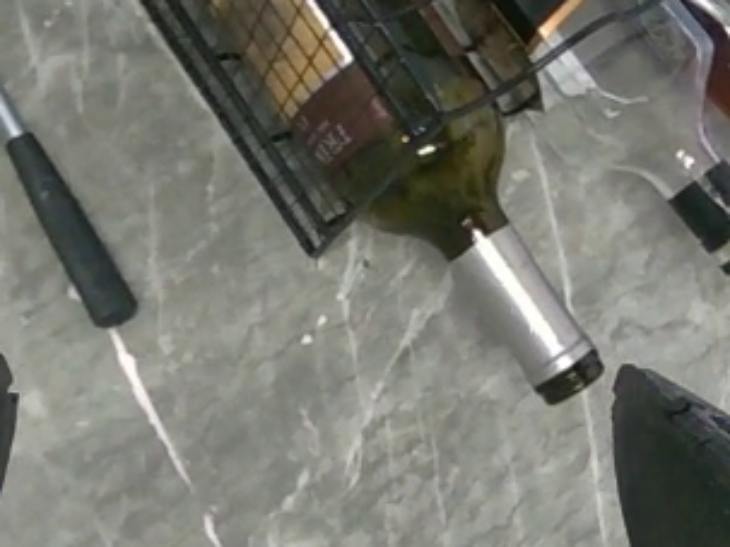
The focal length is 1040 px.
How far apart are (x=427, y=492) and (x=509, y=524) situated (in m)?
0.04

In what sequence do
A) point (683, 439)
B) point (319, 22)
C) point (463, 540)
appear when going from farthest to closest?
point (463, 540)
point (319, 22)
point (683, 439)

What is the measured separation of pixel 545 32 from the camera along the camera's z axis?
0.42 metres

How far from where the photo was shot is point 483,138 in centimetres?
40.0

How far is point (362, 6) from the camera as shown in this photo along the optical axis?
38.4 centimetres

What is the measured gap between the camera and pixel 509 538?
1.412 ft

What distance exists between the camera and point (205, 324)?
1.355 feet

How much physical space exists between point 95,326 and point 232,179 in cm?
8.4

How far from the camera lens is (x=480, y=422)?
44.1 centimetres

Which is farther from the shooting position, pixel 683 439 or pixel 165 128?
pixel 165 128

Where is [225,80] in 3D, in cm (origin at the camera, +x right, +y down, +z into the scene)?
(-5.7, -7.9, 42.7)

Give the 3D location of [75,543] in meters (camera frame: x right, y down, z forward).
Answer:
(-0.104, 0.097, 0.375)

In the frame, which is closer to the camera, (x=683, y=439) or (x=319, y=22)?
(x=683, y=439)

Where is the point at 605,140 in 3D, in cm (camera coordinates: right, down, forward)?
(10.6, -5.8, 45.7)

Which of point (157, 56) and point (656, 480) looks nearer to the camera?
point (656, 480)

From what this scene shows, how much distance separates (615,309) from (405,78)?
16.5 centimetres

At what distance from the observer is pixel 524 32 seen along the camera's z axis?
42.6cm

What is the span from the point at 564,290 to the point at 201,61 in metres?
0.19

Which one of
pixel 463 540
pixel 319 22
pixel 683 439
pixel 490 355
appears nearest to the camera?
pixel 683 439

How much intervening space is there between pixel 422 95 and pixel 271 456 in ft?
0.49

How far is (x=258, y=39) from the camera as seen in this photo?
15.63 inches

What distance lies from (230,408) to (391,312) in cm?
8.1

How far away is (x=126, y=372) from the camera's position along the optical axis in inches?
15.66
